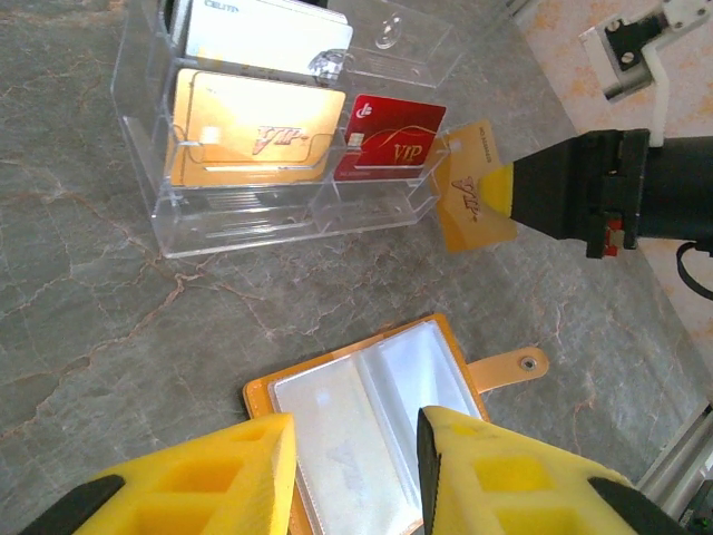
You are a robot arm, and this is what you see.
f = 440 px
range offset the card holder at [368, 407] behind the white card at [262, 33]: 4.2 centimeters
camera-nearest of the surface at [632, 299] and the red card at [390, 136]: the red card at [390, 136]
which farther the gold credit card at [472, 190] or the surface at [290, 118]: the gold credit card at [472, 190]
